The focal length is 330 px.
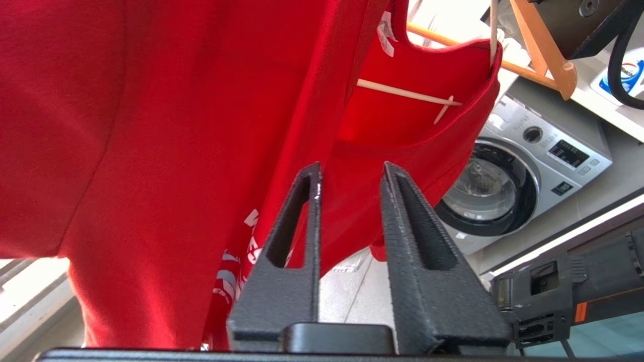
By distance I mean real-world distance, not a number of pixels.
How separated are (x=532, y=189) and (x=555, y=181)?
0.280 ft

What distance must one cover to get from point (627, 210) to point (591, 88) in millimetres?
441

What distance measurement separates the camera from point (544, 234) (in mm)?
1372

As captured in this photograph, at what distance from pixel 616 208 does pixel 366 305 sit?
3.200 ft

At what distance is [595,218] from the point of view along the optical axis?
1.21 metres

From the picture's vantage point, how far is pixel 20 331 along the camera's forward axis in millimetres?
814

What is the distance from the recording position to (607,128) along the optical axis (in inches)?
48.20

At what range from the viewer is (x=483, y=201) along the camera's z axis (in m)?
1.47

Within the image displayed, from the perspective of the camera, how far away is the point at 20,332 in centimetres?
81.6

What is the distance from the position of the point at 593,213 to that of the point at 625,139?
0.28 metres

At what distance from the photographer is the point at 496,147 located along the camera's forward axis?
1200mm

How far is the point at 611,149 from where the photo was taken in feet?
3.92

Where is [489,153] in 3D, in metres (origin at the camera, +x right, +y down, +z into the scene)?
(0.625, -0.117, 1.222)

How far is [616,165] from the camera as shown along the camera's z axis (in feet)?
3.85

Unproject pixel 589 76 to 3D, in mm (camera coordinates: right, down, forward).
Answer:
(929, -375, 1133)

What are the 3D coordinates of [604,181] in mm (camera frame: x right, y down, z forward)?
(1035, -11, 1196)
